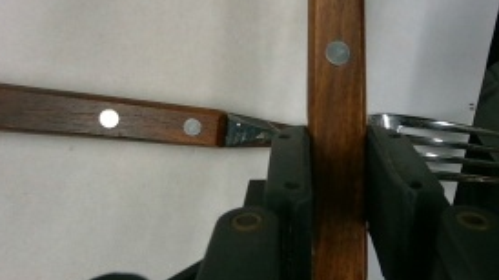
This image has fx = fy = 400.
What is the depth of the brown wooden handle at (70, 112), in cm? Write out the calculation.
True span ≈ 1.3 cm
Edge pixels: (69, 134), (72, 94)
Span in the image = √((72 − 69)² + (134 − 94)²) = 40 px
Depth = focal length × true span / span in the image = 400 × 1.3 / 40 = 13.0 cm
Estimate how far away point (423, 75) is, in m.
0.154
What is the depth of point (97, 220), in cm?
13.8
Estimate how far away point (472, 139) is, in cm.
15.9
